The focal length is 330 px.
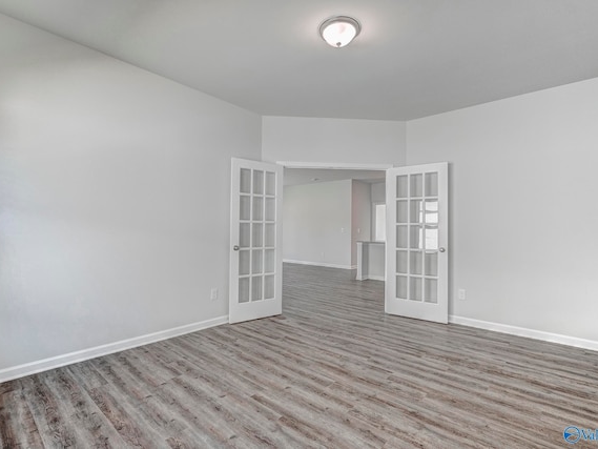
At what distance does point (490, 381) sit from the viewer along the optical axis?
2.59 metres

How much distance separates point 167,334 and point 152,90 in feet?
8.25

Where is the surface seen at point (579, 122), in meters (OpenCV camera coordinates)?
(2.87, -1.04, 3.43)

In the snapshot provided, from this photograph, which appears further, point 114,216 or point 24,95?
point 114,216

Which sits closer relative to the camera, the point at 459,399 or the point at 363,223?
the point at 459,399

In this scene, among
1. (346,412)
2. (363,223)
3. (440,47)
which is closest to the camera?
(346,412)

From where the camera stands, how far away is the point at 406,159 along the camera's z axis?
468 centimetres

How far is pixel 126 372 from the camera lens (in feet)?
8.54

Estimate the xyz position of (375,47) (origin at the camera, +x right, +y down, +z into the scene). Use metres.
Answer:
(0.63, -1.47, 2.74)

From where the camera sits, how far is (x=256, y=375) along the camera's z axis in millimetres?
2612

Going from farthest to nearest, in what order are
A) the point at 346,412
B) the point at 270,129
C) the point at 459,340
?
the point at 270,129 → the point at 459,340 → the point at 346,412

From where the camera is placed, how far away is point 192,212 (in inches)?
143

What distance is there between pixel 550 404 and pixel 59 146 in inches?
163

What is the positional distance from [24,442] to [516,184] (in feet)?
15.6

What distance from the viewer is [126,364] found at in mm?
2757

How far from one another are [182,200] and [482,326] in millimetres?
3791

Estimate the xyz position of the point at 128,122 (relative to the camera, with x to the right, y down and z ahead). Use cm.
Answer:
(-164, -98, 311)

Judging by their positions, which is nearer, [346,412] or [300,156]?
[346,412]

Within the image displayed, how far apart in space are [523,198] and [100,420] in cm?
439

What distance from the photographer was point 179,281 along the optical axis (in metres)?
3.52

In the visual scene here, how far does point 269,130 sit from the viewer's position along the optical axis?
4.47m

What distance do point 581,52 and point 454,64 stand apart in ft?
3.26

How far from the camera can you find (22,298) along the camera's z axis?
2.48 m
